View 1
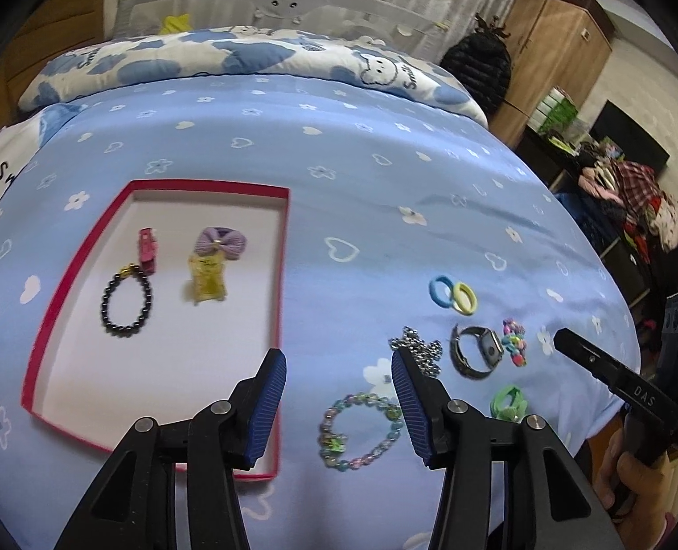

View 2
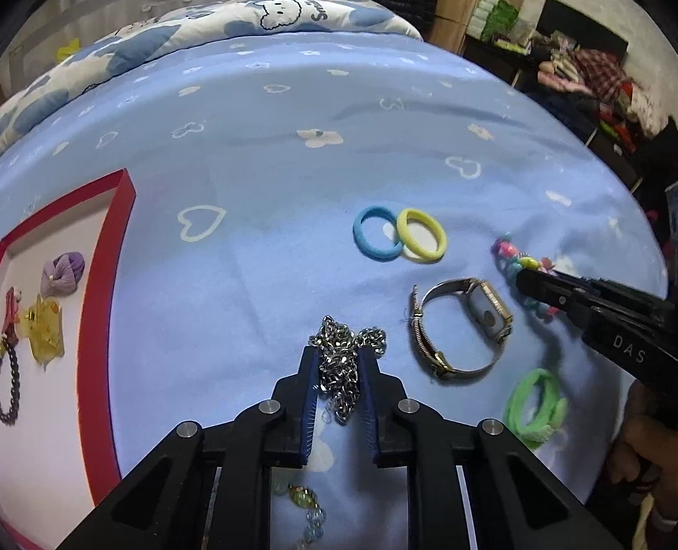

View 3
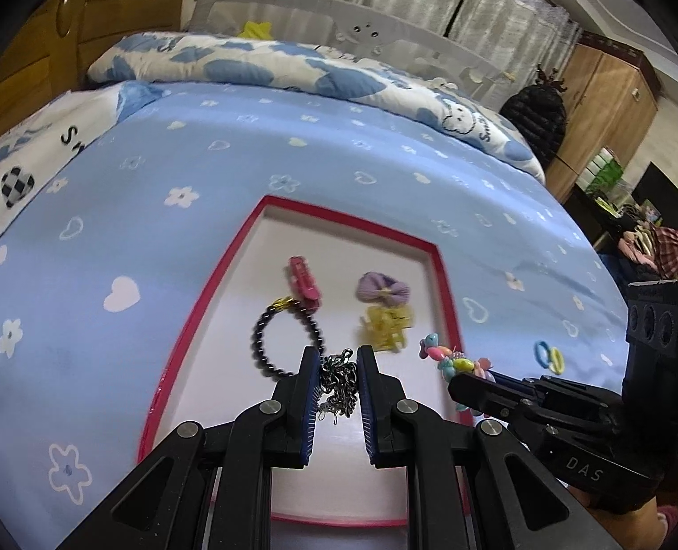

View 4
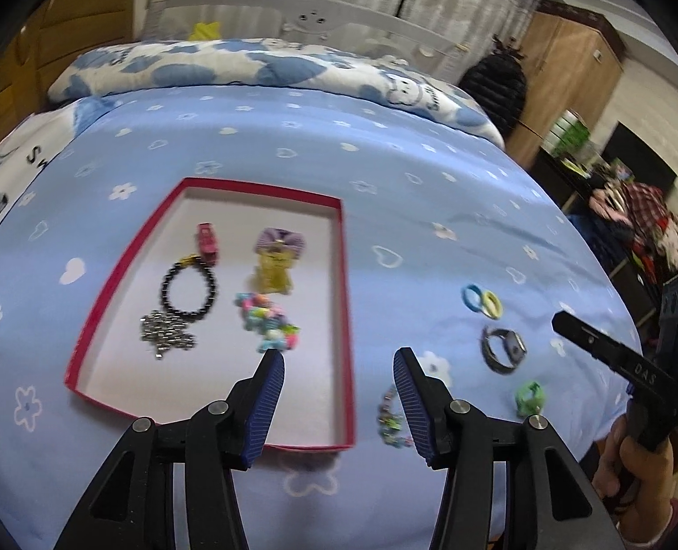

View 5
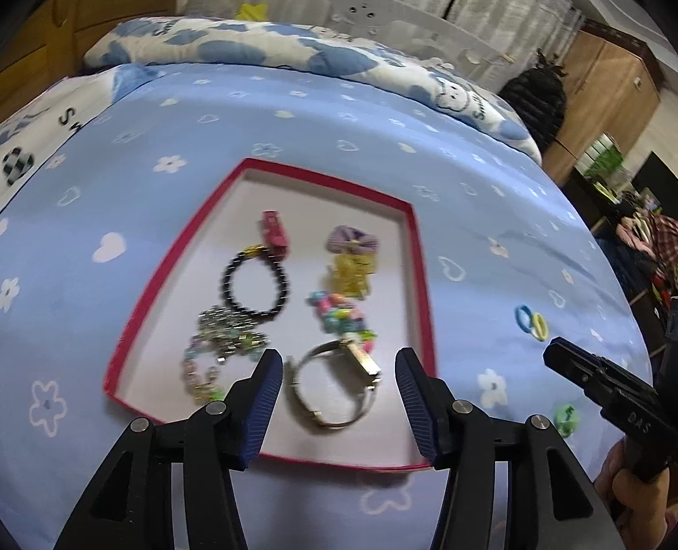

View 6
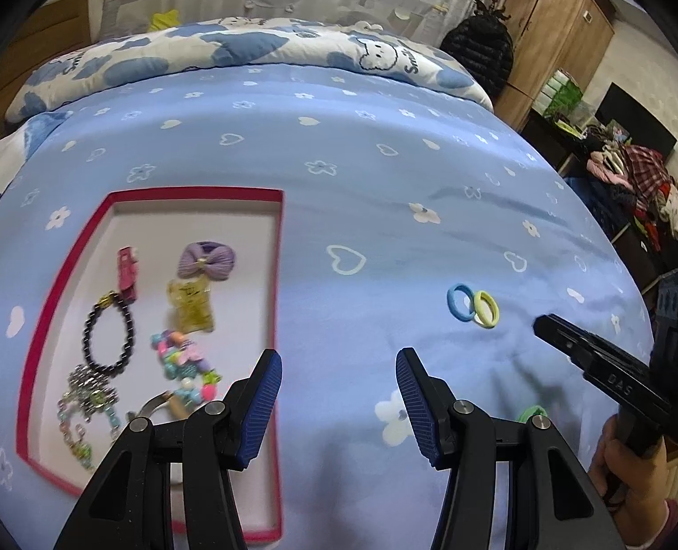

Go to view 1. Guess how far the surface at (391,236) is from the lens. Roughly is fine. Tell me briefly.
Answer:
It's about 34 cm away.
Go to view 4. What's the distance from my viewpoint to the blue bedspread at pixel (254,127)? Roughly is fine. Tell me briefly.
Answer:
49 cm, roughly.
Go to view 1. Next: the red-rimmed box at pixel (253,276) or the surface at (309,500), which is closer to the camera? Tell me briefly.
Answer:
The surface at (309,500) sits closer.
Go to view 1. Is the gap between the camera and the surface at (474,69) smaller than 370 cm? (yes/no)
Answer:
yes
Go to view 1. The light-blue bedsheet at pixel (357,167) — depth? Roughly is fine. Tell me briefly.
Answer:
Somewhere near 43 cm.
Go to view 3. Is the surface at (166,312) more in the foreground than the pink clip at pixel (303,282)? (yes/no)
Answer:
yes
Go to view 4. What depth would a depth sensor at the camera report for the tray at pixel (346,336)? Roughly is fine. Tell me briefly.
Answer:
Roughly 22 cm.
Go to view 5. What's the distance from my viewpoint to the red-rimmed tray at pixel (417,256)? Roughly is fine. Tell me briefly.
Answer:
Close to 27 cm.
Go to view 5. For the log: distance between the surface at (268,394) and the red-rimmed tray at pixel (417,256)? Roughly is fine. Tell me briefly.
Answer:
Around 22 cm, point to point.
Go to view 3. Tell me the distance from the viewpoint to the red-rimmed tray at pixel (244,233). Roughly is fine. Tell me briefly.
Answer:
25 cm.
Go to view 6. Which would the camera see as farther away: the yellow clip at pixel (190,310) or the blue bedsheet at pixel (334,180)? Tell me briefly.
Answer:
The blue bedsheet is more distant.
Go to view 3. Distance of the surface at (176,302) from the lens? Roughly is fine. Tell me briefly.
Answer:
The surface at (176,302) sits about 20 cm away.
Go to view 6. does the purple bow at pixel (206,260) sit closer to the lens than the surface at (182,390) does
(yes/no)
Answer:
no
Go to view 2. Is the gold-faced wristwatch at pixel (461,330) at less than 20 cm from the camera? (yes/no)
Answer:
yes
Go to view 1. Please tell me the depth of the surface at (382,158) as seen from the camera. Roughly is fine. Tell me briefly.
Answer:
Approximately 47 cm.
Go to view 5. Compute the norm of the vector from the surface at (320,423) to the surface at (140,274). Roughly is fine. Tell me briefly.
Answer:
19 cm or so.
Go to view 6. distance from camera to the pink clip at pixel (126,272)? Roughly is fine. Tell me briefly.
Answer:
Approximately 19 cm.
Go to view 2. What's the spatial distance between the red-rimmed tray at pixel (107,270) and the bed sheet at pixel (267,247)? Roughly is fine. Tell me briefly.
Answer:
11 cm
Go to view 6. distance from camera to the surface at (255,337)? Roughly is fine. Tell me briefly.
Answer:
It's about 19 cm away.
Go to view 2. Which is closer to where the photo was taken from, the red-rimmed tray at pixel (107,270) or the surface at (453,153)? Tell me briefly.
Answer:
The red-rimmed tray at pixel (107,270), I think.
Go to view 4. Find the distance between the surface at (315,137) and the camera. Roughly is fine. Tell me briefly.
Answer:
The camera is 52 cm from the surface at (315,137).
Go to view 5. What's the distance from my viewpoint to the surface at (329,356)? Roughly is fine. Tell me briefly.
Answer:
The camera is 20 cm from the surface at (329,356).
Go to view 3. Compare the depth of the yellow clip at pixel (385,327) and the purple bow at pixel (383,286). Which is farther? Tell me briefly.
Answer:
The purple bow lies farther out.
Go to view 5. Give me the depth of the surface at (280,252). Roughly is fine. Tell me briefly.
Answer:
Close to 24 cm.
